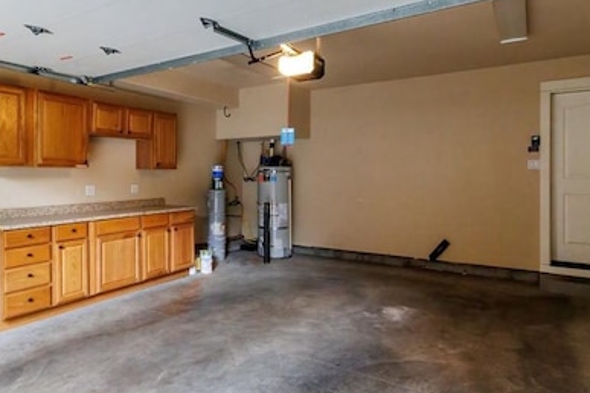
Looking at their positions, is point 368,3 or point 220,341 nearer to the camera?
point 368,3

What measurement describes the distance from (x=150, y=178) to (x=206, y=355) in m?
3.07

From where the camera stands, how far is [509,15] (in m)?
3.40

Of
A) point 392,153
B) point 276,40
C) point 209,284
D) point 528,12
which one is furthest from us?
point 392,153

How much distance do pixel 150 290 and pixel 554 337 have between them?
148 inches

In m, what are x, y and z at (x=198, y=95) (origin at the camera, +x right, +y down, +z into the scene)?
(-1.32, -1.38, 5.56)

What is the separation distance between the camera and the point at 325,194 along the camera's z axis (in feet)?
21.9

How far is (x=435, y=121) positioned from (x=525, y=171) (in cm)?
120

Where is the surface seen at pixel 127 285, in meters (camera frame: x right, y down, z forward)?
(-1.85, 0.97, 4.47)

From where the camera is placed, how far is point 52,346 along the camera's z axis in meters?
3.04

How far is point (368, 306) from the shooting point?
430 cm

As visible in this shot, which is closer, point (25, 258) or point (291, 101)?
point (25, 258)

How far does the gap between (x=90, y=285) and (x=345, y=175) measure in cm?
390

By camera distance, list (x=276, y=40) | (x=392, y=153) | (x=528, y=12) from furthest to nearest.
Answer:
(x=392, y=153) > (x=528, y=12) > (x=276, y=40)

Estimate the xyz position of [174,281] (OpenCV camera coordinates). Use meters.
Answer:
(-1.48, 1.02, 5.01)

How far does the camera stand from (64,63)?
341 centimetres

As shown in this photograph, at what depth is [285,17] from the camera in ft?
8.43

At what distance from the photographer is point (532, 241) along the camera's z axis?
5.41 meters

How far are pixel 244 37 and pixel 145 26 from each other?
678mm

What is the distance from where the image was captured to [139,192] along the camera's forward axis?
5307mm

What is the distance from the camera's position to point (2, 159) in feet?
11.4

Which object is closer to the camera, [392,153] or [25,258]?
[25,258]

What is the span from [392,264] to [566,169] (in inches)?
91.8
